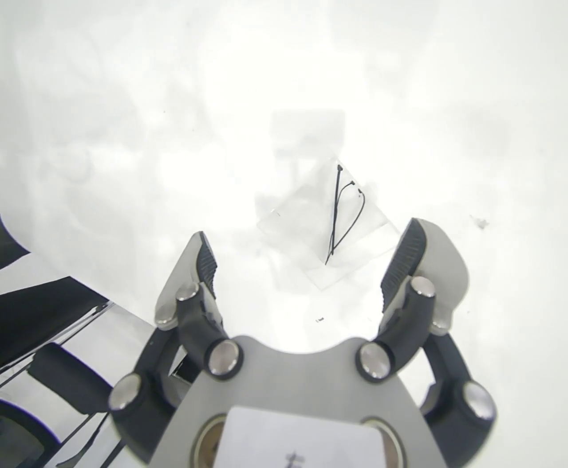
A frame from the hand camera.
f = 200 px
(1) What depth would a depth sensor at the camera report for the white table at <133, 132>, in cm? Roughly is fine. Digits only.
Solution: 21
(2) Estimate how far from the lens pixel <199, 327> is. (in cm) Roughly is fine. Digits only.
Solution: 7
(3) So how far away from us is pixel <326, 189> in this picture, in cm? Roughly is fine. Digits only.
Solution: 20
(4) i need the depth for pixel <247, 225>
(in cm) Roughly is fine. Digits only.
Solution: 23
